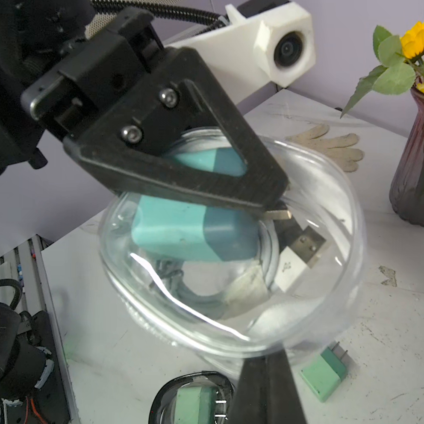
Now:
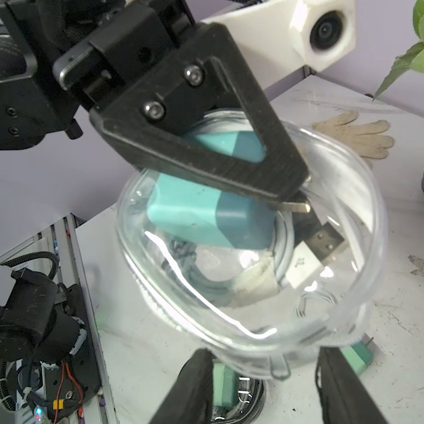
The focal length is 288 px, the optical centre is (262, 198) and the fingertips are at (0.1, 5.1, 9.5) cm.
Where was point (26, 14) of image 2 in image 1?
out of view
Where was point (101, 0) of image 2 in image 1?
[58, 30]
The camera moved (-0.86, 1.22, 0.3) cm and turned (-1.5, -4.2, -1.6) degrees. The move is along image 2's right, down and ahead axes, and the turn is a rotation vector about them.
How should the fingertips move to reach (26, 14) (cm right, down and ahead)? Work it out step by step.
Same point in image 1: out of view, so can't triangulate
Depth by eye ≈ 15.9 cm
Right of the camera ≈ -13.0 cm
Down from the camera ≈ -9.5 cm
From the fingertips = (right, down, depth) - fingertips = (-13.0, -9.5, 15.9) - (0.1, 5.1, 9.5) = (-13.1, -14.6, 6.4) cm
Between the fingers? no
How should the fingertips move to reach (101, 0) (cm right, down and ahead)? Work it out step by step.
Same point in image 1: (58, 30)
Lens distortion: small, but non-square pixels can throw off triangulation
Depth by eye ≈ 16.1 cm
Right of the camera ≈ -9.0 cm
Down from the camera ≈ -10.3 cm
From the fingertips = (right, down, depth) - fingertips = (-9.0, -10.3, 16.1) - (0.1, 5.1, 9.5) = (-9.1, -15.4, 6.6) cm
Between the fingers? no
